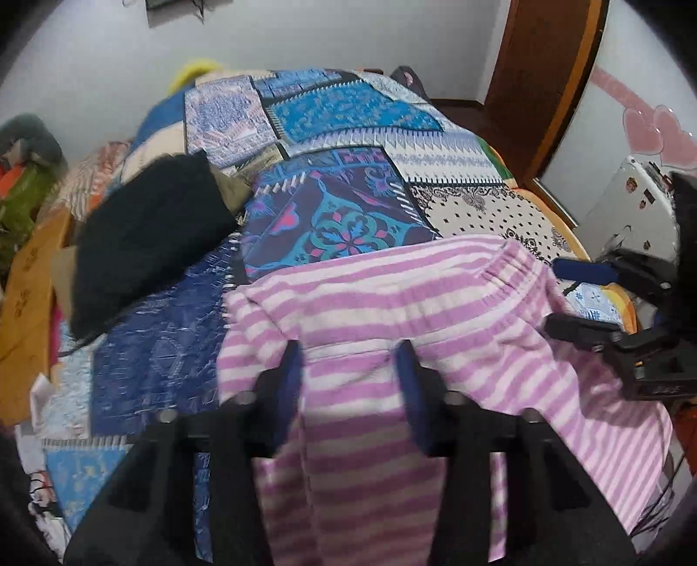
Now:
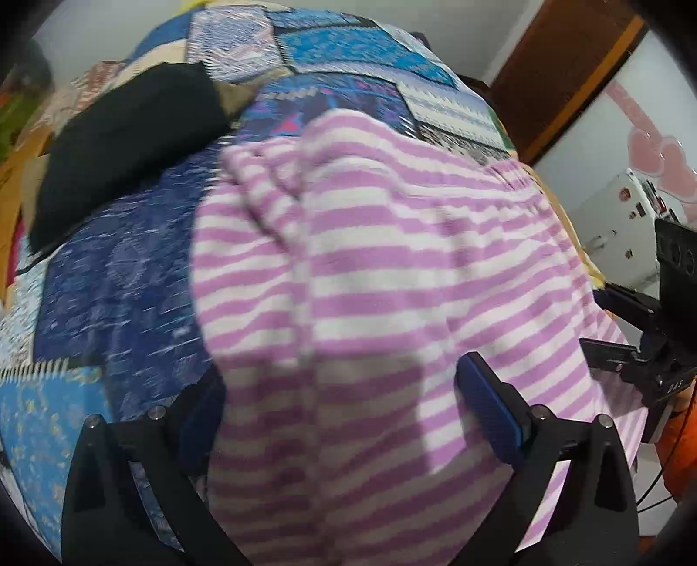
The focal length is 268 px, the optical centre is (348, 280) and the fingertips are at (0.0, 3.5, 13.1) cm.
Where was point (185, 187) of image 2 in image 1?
[207, 286]
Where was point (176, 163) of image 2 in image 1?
[194, 261]
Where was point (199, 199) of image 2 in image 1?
[221, 300]
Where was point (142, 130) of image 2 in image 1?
[159, 233]
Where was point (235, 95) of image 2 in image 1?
[236, 191]
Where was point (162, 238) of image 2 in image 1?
[194, 334]
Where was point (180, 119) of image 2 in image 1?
[191, 221]
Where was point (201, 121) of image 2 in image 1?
[209, 221]
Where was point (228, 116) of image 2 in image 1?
[233, 211]
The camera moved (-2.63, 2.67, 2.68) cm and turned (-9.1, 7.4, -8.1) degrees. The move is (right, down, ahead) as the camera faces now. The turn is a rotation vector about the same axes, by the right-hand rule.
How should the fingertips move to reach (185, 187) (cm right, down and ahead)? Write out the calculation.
Same point in image 1: (207, 286)
Lens distortion: too large to triangulate
Depth by eye ≈ 18.1 cm
Right of the camera ≈ -13.4 cm
Down from the camera ≈ -7.7 cm
From the fingertips = (right, down, depth) − fingertips = (-13.4, -7.7, 18.1) − (0.0, 3.5, 13.1) = (-13.4, -11.2, 5.0) cm
If I closed now, would that point be between the fingertips? no
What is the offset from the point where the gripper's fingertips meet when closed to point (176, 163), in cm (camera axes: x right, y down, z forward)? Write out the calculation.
Same point in image 1: (194, 261)
Lens distortion: too large to triangulate
Depth by eye ≈ 18.9 cm
Right of the camera ≈ -15.7 cm
Down from the camera ≈ -10.7 cm
From the fingertips = (right, down, depth) − fingertips = (-15.7, -10.7, 18.9) − (0.0, 3.5, 13.1) = (-15.7, -14.2, 5.8) cm
If I closed now, would that point be between the fingertips? no
